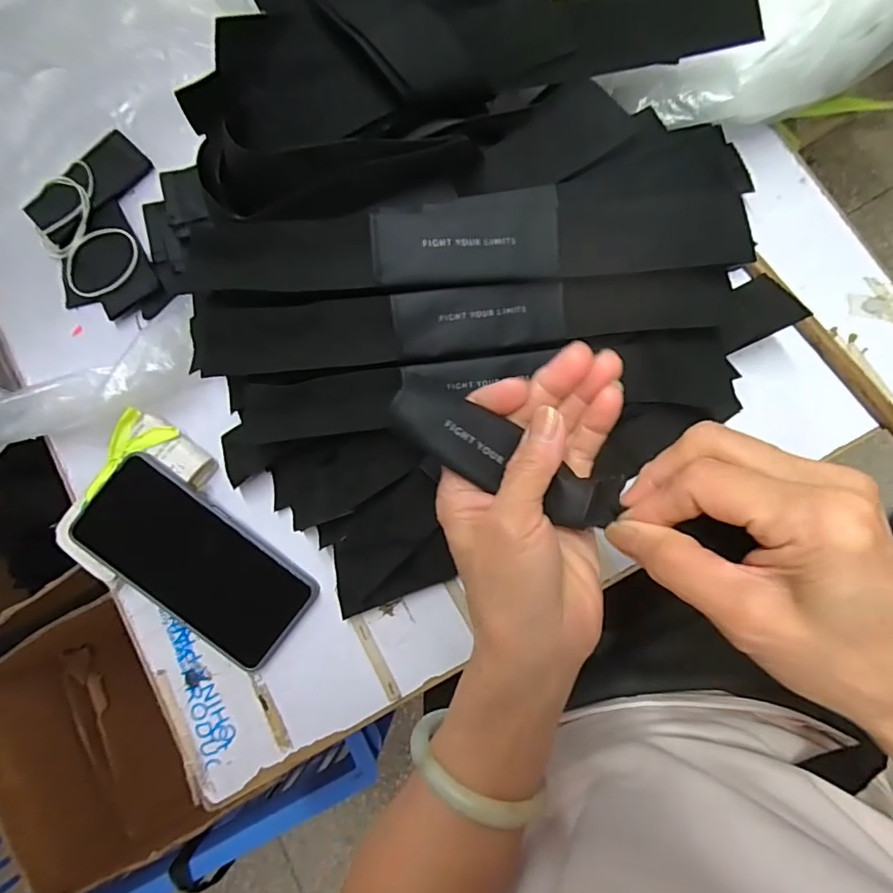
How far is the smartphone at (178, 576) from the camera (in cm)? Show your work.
Edges: (96, 492), (287, 636)
True size across the view ≈ 17.2 cm
Size in pixels = √((287 - 96)² + (636 - 492)²) = 239 px
Focal length ≈ 500 px
Distance from the camera = focal length · true size / size in pixels = 500 · 17.2 / 239 = 36.0 cm
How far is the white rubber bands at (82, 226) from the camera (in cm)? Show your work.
Edges: (50, 180), (118, 289)
True size across the view ≈ 10.5 cm
Size in pixels = √((118 - 50)² + (289 - 180)²) = 128 px
Distance from the camera = focal length · true size / size in pixels = 500 · 10.5 / 128 = 41.0 cm
